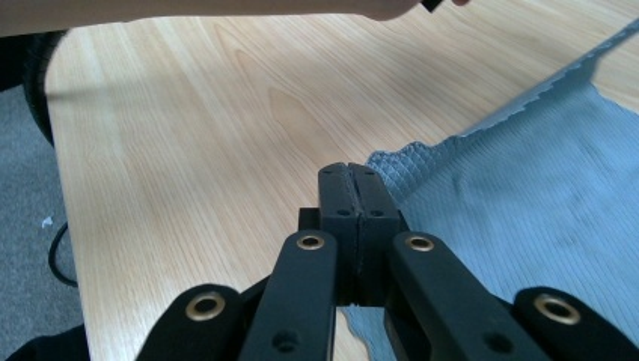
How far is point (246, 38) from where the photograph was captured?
0.905 ft

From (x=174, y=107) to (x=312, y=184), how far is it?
4.50 inches

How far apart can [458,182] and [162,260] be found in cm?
16.1

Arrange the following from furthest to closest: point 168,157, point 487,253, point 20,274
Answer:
point 20,274, point 168,157, point 487,253

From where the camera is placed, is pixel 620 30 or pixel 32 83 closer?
pixel 32 83

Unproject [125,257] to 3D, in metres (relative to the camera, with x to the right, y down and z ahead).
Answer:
(-0.092, 0.037, 0.156)

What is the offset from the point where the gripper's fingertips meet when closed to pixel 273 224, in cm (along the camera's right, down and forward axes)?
(-3.2, 1.6, 5.5)

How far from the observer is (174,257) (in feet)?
0.512

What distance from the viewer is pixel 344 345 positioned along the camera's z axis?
0.132 meters

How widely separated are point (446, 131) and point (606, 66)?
0.161 m

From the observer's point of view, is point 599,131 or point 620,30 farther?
point 620,30

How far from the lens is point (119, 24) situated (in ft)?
0.945

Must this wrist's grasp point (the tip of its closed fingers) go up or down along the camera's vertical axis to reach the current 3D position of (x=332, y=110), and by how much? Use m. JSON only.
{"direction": "up", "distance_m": 0.054}

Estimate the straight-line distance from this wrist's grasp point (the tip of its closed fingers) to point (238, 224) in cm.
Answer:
7.6

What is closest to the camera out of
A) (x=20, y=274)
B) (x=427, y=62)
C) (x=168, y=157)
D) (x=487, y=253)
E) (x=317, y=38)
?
(x=487, y=253)

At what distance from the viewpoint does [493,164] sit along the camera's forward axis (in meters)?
0.193

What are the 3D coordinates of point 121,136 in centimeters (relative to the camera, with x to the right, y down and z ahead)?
(-12.4, -2.8, 20.5)

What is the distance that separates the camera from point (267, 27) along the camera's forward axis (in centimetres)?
28.6

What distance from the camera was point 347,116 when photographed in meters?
0.218

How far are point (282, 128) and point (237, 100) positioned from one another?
4.4cm

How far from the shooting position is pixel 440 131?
0.688ft

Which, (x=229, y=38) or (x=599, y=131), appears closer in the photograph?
(x=599, y=131)

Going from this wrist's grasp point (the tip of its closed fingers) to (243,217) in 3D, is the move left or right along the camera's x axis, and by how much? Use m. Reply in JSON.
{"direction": "left", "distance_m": 0.048}

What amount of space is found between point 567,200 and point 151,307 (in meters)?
0.216

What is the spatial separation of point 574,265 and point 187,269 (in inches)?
7.20

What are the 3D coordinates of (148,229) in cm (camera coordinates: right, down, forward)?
(-8.6, 2.5, 16.5)

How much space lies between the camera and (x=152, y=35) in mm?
278
